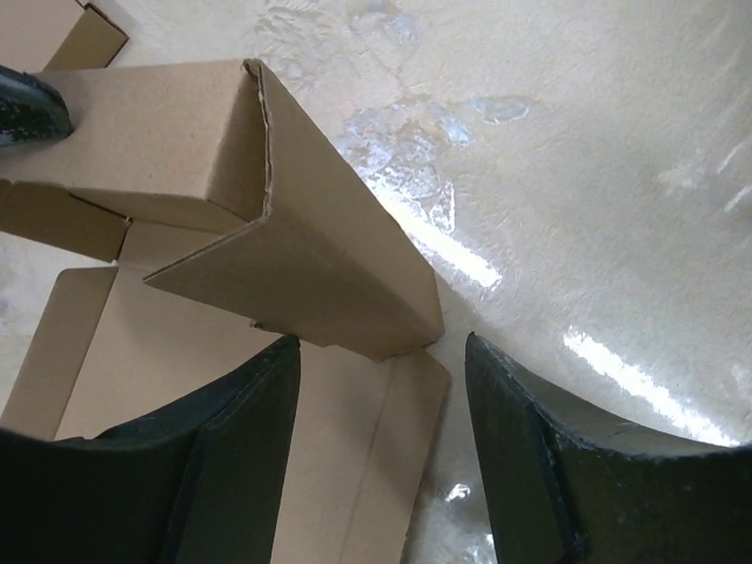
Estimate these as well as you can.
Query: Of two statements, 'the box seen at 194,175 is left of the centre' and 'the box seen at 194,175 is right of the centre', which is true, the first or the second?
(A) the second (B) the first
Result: (B)
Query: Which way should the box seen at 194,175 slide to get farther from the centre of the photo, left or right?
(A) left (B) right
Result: (A)
